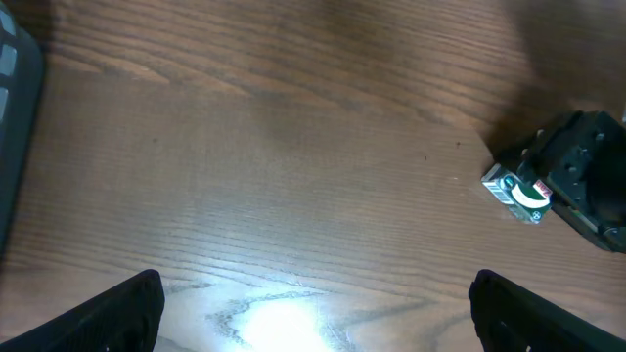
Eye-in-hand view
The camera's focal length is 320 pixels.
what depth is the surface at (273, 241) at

~306 millimeters

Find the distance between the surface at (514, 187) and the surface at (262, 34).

~276 millimeters

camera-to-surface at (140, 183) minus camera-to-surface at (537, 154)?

~45 millimeters

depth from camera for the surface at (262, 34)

~306 millimeters

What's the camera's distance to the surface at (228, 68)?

~302 millimeters

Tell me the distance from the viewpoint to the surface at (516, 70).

~336 millimeters

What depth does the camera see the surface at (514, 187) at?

~287 millimeters

